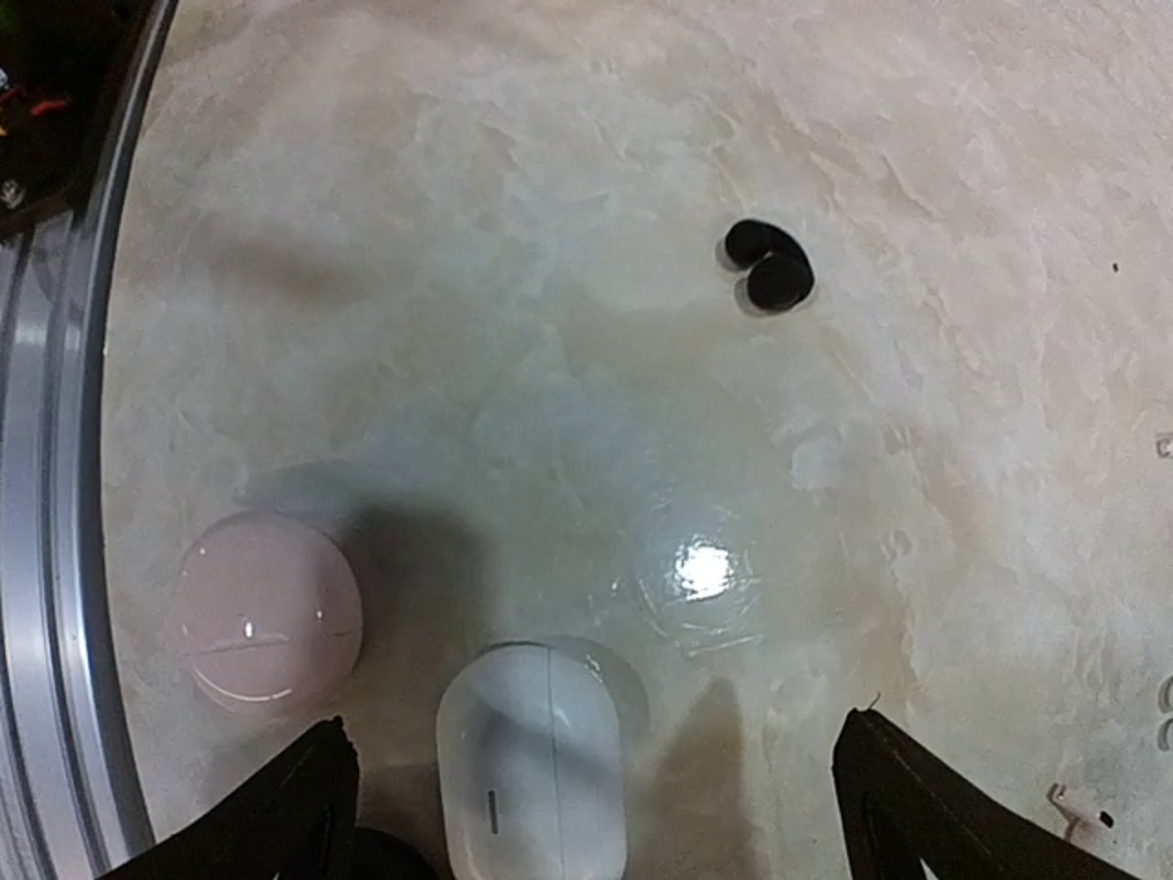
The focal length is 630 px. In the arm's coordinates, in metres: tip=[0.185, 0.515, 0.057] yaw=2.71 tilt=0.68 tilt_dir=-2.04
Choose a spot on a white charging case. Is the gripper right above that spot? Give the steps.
White charging case: at (526, 725)
Spot straight below the gripper: (592, 726)
Offset right in the image ~ -0.013 m
Offset up in the image ~ 0.000 m
Image right, in the arm's axes = (cos(yaw), sin(yaw)) = (cos(2.71), sin(2.71)) = (-0.908, 0.418)
Image up, in the arm's axes = (-sin(yaw), cos(yaw)) = (-0.418, -0.908)
Move = offset right * image right + offset up * image up = -0.013 * (-0.908, 0.418) + 0.000 * (-0.418, -0.908) = (0.012, -0.005) m
New position = tip + move = (0.185, 0.515) + (0.012, -0.005) = (0.197, 0.510) m
Length of the move = sqrt(0.012**2 + (-0.005)**2) = 0.013 m
Lined up (within 0.02 m)? 0.013 < 0.02, so yes
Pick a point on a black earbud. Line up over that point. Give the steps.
Black earbud: at (779, 283)
Spot straight below the gripper: (592, 726)
Offset right in the image ~ 0.052 m
Offset up in the image ~ 0.104 m
Image right, in the arm's axes = (cos(yaw), sin(yaw)) = (cos(2.71), sin(2.71)) = (-0.908, 0.418)
Image up, in the arm's axes = (-sin(yaw), cos(yaw)) = (-0.418, -0.908)
Move = offset right * image right + offset up * image up = 0.052 * (-0.908, 0.418) + 0.104 * (-0.418, -0.908) = (-0.091, -0.073) m
New position = tip + move = (0.185, 0.515) + (-0.091, -0.073) = (0.094, 0.442) m
Length of the move = sqrt((-0.091)**2 + (-0.073)**2) = 0.117 m
Lined up before the move (within 0.02 m)? 0.117 >= 0.02, so no
